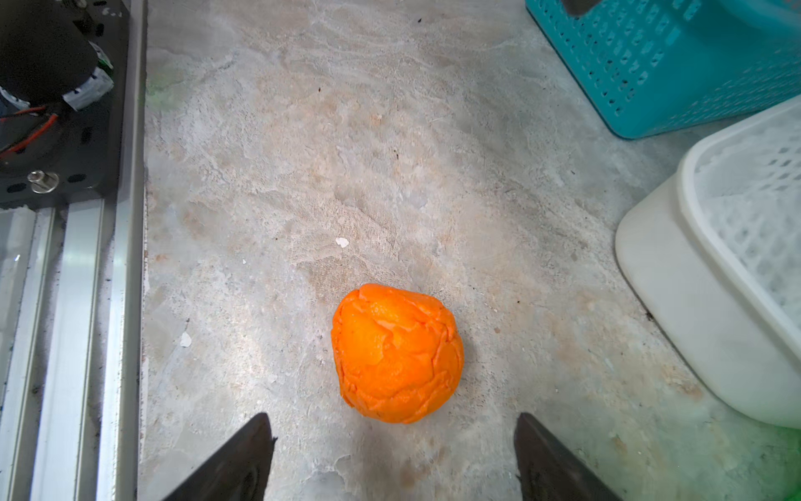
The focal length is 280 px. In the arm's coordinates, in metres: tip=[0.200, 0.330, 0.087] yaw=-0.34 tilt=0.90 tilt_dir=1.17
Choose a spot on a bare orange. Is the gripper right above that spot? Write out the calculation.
Bare orange: at (396, 353)
Going straight down, the gripper lands at: (385, 422)
Error right in the image ~ 0.003 m
Error up in the image ~ 0.023 m
Image right, in the arm's axes = (cos(yaw), sin(yaw)) = (cos(-0.34), sin(-0.34)) = (0.943, -0.333)
Image up, in the arm's axes = (-sin(yaw), cos(yaw)) = (0.333, 0.943)
Move = error right * image right + error up * image up = 0.003 * (0.943, -0.333) + 0.023 * (0.333, 0.943) = (0.010, 0.021) m
Goal = tip + move = (0.200, 0.330) + (0.010, 0.021) = (0.210, 0.351) m
Distance to move = sqrt(0.010**2 + 0.021**2) = 0.023 m
Lined up (within 0.02 m)? 0.023 >= 0.02, so no
